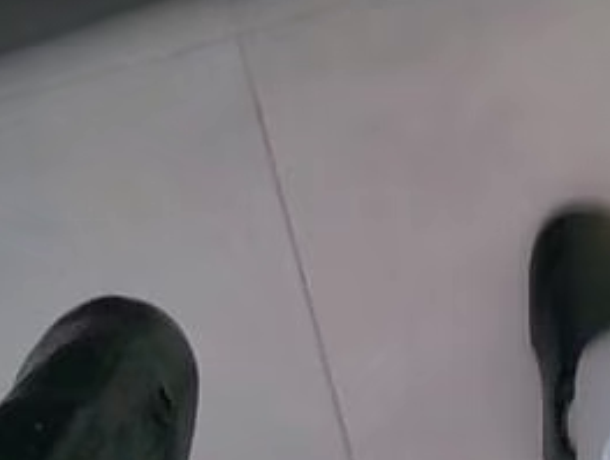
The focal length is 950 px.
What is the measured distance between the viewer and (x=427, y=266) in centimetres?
66.3

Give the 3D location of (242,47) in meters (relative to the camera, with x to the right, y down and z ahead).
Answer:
(-0.042, -0.127, 0.686)

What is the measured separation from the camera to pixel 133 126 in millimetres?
704

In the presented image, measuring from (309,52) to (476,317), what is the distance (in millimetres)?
219

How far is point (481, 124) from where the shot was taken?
2.140 ft

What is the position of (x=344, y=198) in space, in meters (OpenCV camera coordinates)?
(0.029, -0.022, 0.673)

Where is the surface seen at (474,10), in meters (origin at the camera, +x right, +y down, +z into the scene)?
(0.117, -0.150, 0.652)

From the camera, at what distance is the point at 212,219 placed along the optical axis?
2.274 ft

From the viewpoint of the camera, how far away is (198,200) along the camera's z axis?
694mm

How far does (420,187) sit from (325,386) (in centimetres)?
15.9

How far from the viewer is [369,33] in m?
0.667

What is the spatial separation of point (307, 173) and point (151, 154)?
113mm

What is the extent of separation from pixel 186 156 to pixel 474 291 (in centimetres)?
22.5

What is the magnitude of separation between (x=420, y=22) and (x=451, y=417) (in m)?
0.277

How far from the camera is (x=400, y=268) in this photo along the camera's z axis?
2.188 feet

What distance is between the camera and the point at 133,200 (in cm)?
70.5

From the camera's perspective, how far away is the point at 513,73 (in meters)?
0.647
